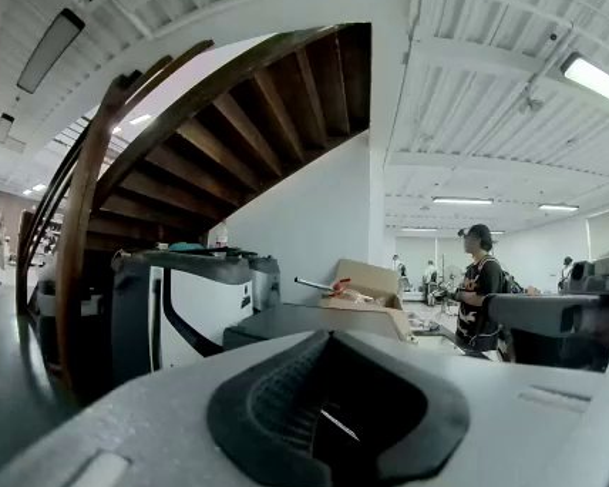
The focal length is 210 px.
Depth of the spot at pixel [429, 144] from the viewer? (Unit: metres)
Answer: 2.33m
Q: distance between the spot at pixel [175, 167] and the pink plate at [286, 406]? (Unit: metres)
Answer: no pink plate in this image
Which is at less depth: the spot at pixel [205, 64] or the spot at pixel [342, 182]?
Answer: the spot at pixel [205, 64]
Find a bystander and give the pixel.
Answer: [478, 281]
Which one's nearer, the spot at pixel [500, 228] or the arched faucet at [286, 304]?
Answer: not in view
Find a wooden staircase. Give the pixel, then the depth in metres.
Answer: [229, 107], 1.20m
